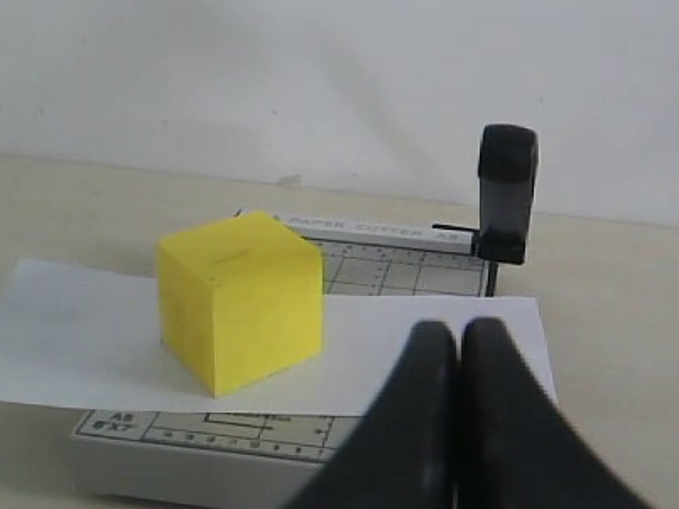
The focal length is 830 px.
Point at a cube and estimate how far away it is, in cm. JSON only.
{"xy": [239, 279], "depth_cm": 39.5}
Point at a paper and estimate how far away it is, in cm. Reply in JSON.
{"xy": [70, 335], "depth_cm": 44.6}
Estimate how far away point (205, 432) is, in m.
0.386
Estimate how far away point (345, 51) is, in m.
0.663
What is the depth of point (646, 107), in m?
0.651
